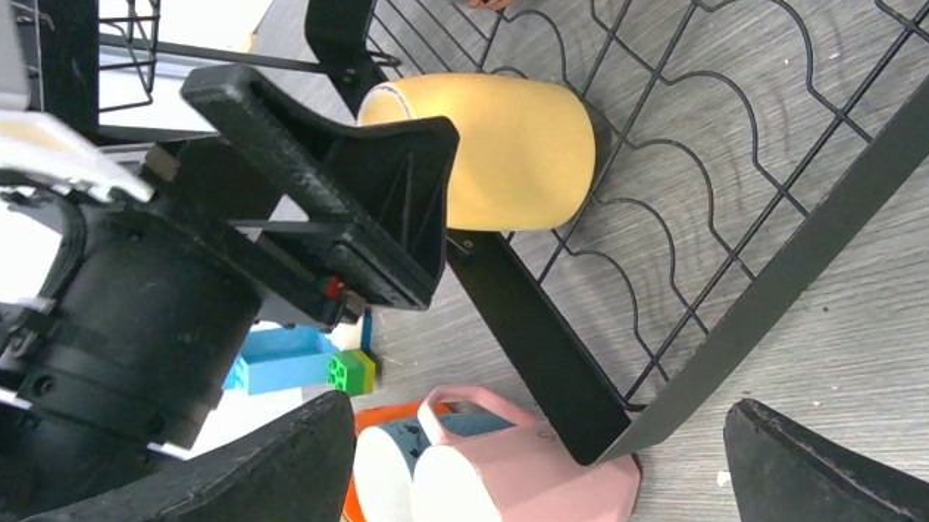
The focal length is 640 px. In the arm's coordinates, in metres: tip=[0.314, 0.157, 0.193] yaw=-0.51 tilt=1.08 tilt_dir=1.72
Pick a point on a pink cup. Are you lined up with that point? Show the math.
Pink cup: pixel (513, 508)
Going straight down, the gripper lands at: (866, 346)
Gap right in the image ~ -0.116 m
Gap up in the image ~ -0.079 m
Image right, in the arm's axes = (cos(yaw), sin(yaw)) = (cos(-0.51), sin(-0.51)) = (0.873, -0.488)
Image up, in the arm's axes = (-sin(yaw), cos(yaw)) = (0.488, 0.873)
Move = gap right * image right + gap up * image up = -0.116 * (0.873, -0.488) + (-0.079) * (0.488, 0.873) = (-0.140, -0.012) m
Goal = tip + move = (0.314, 0.157) + (-0.140, -0.012) = (0.174, 0.145) m
Distance to move = sqrt((-0.140)**2 + (-0.012)**2) = 0.141 m
Lined up (within 0.02 m)? 0.141 >= 0.02, so no
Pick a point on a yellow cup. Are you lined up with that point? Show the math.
Yellow cup: pixel (521, 174)
Going straight down, the gripper lands at: (866, 346)
Gap right in the image ~ -0.138 m
Gap up in the image ~ 0.080 m
Image right, in the arm's axes = (cos(yaw), sin(yaw)) = (cos(-0.51), sin(-0.51)) = (0.873, -0.488)
Image up, in the arm's axes = (-sin(yaw), cos(yaw)) = (0.488, 0.873)
Move = gap right * image right + gap up * image up = -0.138 * (0.873, -0.488) + 0.080 * (0.488, 0.873) = (-0.081, 0.137) m
Goal = tip + move = (0.314, 0.157) + (-0.081, 0.137) = (0.233, 0.294) m
Distance to move = sqrt((-0.081)**2 + 0.137**2) = 0.159 m
Lined up (within 0.02 m)? 0.159 >= 0.02, so no
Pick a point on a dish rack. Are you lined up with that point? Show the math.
Dish rack: pixel (647, 40)
Going straight down, the gripper lands at: (866, 346)
Gap right in the image ~ -0.113 m
Gap up in the image ~ 0.150 m
Image right, in the arm's axes = (cos(yaw), sin(yaw)) = (cos(-0.51), sin(-0.51)) = (0.873, -0.488)
Image up, in the arm's axes = (-sin(yaw), cos(yaw)) = (0.488, 0.873)
Move = gap right * image right + gap up * image up = -0.113 * (0.873, -0.488) + 0.150 * (0.488, 0.873) = (-0.025, 0.186) m
Goal = tip + move = (0.314, 0.157) + (-0.025, 0.186) = (0.289, 0.343) m
Distance to move = sqrt((-0.025)**2 + 0.186**2) = 0.188 m
Lined up (within 0.02 m)? 0.188 >= 0.02, so no
